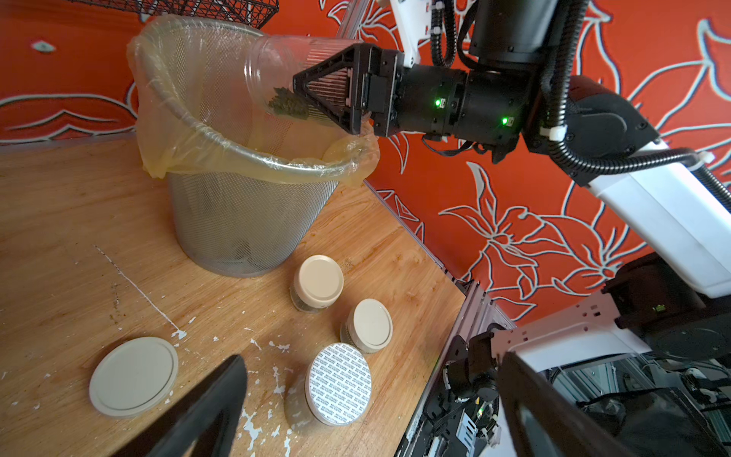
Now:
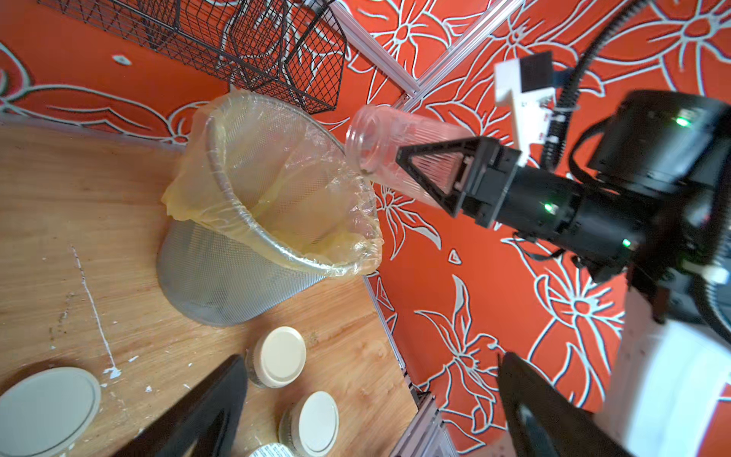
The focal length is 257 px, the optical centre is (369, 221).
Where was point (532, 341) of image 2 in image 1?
[563, 194]
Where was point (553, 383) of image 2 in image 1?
[592, 226]
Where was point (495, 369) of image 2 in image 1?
[530, 236]
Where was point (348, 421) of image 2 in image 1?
[402, 320]
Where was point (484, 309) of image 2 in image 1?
[506, 184]
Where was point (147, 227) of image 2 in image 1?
[155, 212]
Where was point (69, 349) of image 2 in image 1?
[134, 326]
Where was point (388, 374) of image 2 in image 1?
[429, 274]
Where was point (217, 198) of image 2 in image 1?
[179, 128]
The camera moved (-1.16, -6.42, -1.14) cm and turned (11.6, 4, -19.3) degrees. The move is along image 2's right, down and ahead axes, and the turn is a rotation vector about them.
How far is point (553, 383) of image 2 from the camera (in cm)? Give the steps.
In image 1: (592, 226)
Lens distortion: small, but non-square pixels can throw off triangulation
Estimated depth ~ 58.9 cm
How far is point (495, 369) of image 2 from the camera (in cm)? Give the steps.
In image 1: (530, 236)
Lens distortion: small, but non-square pixels can throw off triangulation
Estimated depth ~ 66.0 cm
